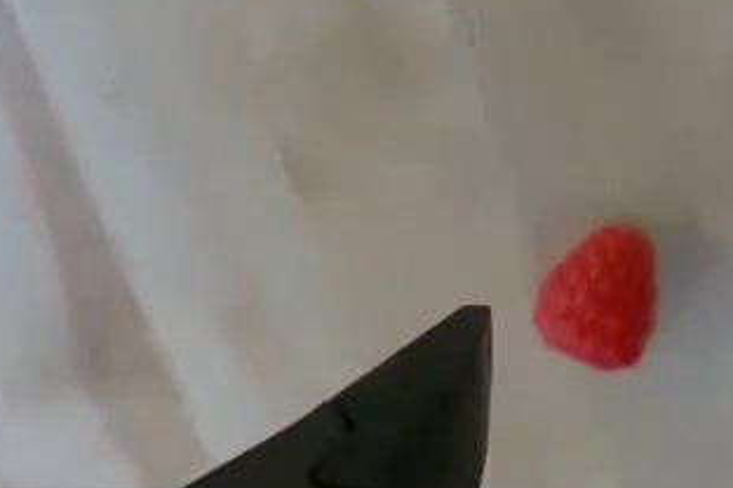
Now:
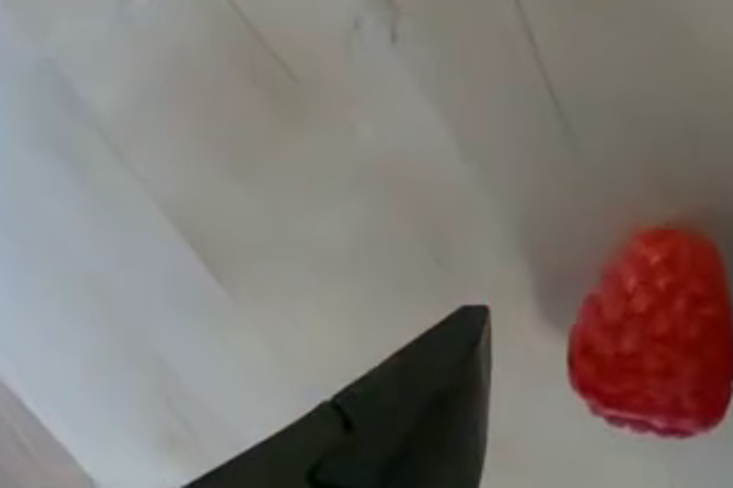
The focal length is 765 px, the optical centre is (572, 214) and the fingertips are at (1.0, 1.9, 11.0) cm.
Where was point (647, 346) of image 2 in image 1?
[591, 305]
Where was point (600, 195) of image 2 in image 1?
[586, 188]
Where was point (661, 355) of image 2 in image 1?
[600, 312]
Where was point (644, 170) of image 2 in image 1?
[619, 172]
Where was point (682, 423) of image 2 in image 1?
[616, 358]
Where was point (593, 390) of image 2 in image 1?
[549, 333]
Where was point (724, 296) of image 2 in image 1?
[651, 274]
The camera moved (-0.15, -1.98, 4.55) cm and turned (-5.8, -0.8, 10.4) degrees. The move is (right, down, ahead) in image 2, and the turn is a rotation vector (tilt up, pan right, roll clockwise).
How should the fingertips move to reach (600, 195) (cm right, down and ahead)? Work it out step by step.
In image 1: (586, 188)
Lens distortion: small
With the camera's turn undone = (586, 188) rotated by (5.8, 0.8, -10.4) degrees = (585, 107)
Disparity in y = 107 - 195 = -88 px
Pixels from centre = 107 - 214 = -107 px
Depth = (focal length · move down - pixels from centre · move ahead) / disparity = (765 · (-1.98) - (-107) · 4.55) / (-88) = (-1514.7 - (-486.85)) / (-88) = -1027.85 / (-88) = 11.7 cm
Right of the camera = (x - centre x) · depth / focal length = (600 - 572) · 11.7 / 765 = 0.4 cm
Down from the camera = (y - centre y) · depth / focal length = (195 - 214) · 11.7 / 765 = -0.3 cm
From the fingertips = (right, down, depth) - fingertips = (0.4, -0.3, 11.7) - (1.0, 1.9, 11.0) = (-0.6, -2.2, 0.7) cm
Is that point where the fingertips would close? no
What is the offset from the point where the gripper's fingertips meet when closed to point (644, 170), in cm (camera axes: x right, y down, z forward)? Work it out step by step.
In image 1: (619, 172)
Lens distortion: small
With the camera's turn undone = (619, 172) rotated by (5.8, 0.8, -10.4) degrees = (615, 85)
Disparity in y = 85 - 170 = -85 px
Pixels from centre = 85 - 214 = -129 px
Depth = (focal length · move down - pixels from centre · move ahead) / disparity = (765 · (-1.98) - (-129) · 4.55) / (-85) = (-1514.7 - (-586.95)) / (-85) = -927.75 / (-85) = 10.9 cm
Right of the camera = (x - centre x) · depth / focal length = (644 - 572) · 10.9 / 765 = 1.0 cm
Down from the camera = (y - centre y) · depth / focal length = (170 - 214) · 10.9 / 765 = -0.6 cm
From the fingertips = (right, down, depth) - fingertips = (1.0, -0.6, 10.9) - (1.0, 1.9, 11.0) = (0.0, -2.5, -0.1) cm
Is that point where the fingertips would close? no
